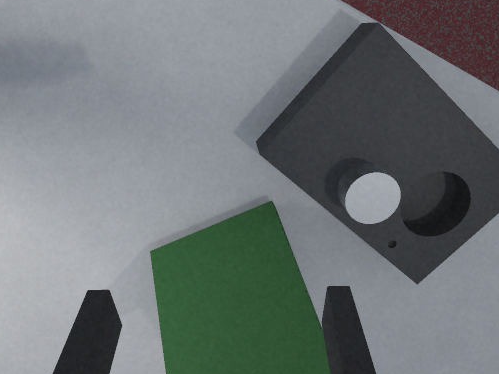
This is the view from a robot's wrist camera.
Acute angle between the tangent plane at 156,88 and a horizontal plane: 0 deg
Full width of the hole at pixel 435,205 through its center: 5.5 cm
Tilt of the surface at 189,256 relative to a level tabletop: 59 deg
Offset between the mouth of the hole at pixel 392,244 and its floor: 0.4 cm
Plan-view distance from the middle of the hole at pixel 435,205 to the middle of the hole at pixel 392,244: 4.5 cm
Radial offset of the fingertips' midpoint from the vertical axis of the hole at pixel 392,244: 16.0 cm
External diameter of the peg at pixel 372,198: 3.9 cm
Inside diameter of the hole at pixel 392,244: 0.7 cm
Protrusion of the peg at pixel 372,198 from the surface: 2.0 cm
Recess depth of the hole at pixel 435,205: 2.1 cm
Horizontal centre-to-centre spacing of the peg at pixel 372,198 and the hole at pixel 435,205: 6.0 cm
